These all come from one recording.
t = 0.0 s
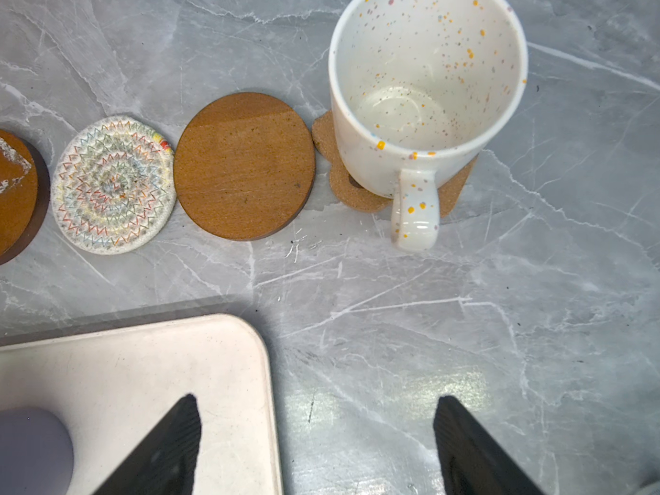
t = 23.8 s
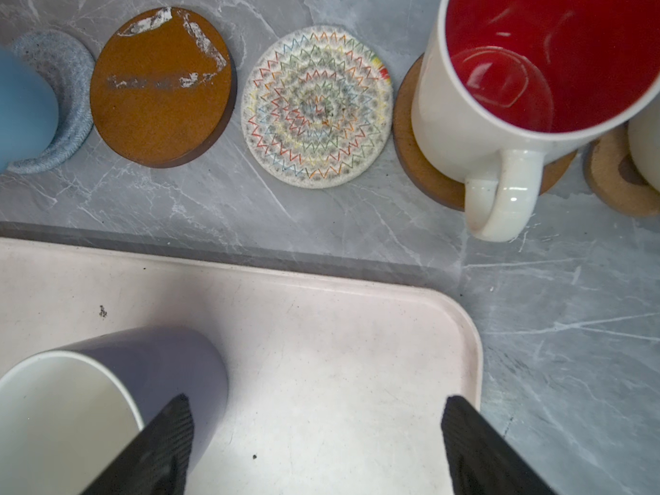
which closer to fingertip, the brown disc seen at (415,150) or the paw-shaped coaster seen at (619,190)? The brown disc.
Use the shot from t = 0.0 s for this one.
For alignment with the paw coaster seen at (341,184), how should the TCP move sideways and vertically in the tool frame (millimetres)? 17 millimetres to the right; 7 millimetres up.
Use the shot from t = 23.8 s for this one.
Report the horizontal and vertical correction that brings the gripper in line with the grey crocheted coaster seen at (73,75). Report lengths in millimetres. 187 millimetres to the left; 75 millimetres up.
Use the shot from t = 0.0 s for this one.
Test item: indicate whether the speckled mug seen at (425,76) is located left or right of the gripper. Right.
